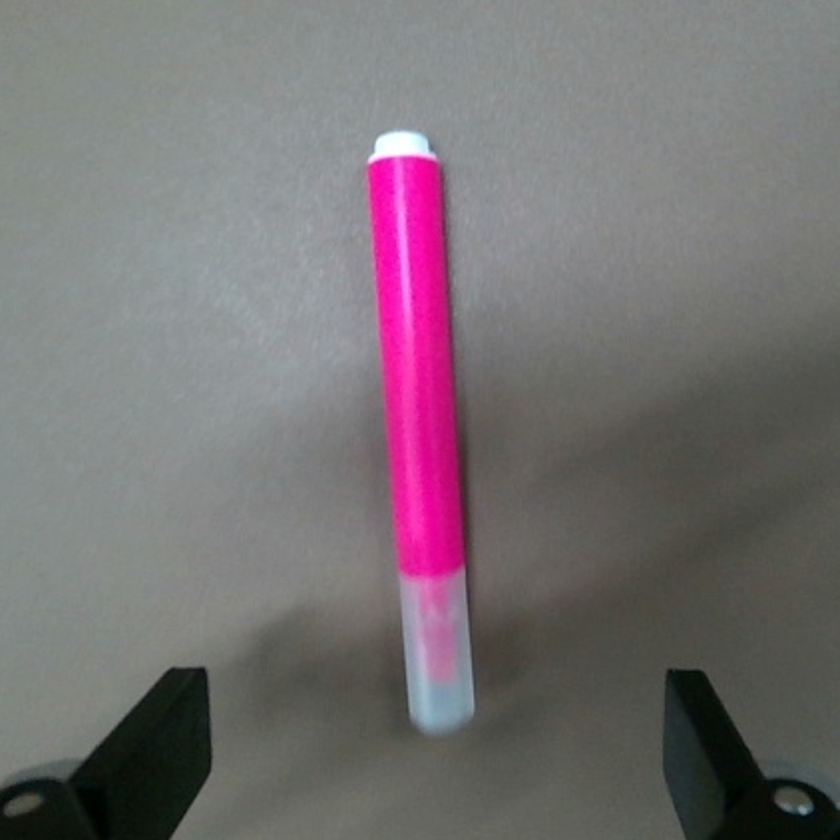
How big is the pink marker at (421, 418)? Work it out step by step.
Actual span ≈ 12.6 cm
Opposite edges: (401, 131), (443, 731)
Apparent span = √((443 - 401)² + (731 - 131)²) = 601 px
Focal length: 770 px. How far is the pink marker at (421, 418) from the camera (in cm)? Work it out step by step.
Depth = focal length × actual span / apparent span = 770 × 12.6 / 601 = 16.1 cm
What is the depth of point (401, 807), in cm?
17.4
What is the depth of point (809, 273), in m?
0.164
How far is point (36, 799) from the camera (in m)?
0.104
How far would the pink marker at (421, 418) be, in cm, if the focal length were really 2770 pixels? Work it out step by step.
Depth = focal length × actual span / apparent span = 2770 × 12.6 / 601 = 58.1 cm
